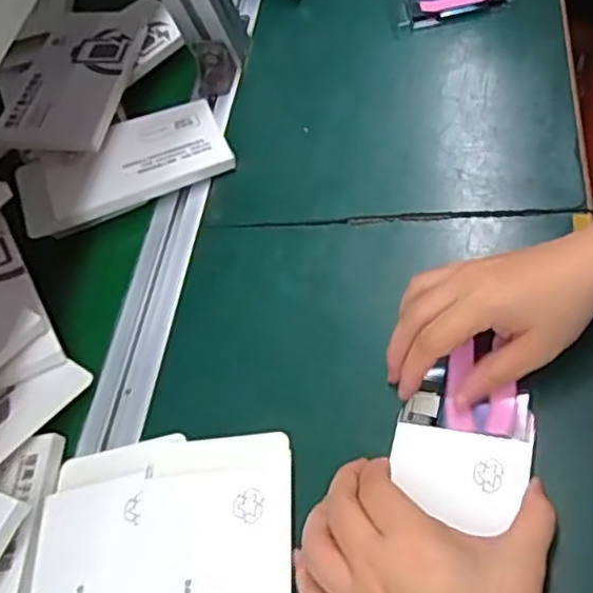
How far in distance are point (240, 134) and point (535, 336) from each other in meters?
0.316

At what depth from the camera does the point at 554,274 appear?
37.0 cm

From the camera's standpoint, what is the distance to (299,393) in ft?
1.473

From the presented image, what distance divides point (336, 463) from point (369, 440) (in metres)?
0.023

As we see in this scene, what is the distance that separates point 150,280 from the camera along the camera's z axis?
0.538 metres

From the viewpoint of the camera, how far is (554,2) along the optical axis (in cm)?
54.4

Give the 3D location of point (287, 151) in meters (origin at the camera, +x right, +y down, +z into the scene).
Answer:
(-0.006, -0.122, 0.555)

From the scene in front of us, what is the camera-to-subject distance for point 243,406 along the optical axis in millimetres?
456

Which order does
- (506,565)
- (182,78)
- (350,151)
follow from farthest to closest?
(182,78), (350,151), (506,565)

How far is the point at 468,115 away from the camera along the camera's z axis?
52.0cm

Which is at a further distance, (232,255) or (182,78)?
(182,78)

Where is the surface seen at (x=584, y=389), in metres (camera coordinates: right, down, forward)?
(0.175, 0.057, 0.388)

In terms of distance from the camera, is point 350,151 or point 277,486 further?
point 350,151

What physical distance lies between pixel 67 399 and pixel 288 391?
0.472 ft

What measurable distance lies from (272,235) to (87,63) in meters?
0.235

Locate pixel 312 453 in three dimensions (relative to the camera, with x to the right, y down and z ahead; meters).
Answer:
(0.013, 0.093, 0.428)

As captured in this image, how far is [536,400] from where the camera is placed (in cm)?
39.4

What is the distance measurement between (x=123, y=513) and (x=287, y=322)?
0.471ft

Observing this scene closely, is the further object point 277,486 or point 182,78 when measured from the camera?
point 182,78

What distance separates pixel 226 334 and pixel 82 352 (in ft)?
0.335

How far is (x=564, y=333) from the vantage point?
1.227 ft

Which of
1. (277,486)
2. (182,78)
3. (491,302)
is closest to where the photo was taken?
(491,302)

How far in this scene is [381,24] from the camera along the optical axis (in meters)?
0.598
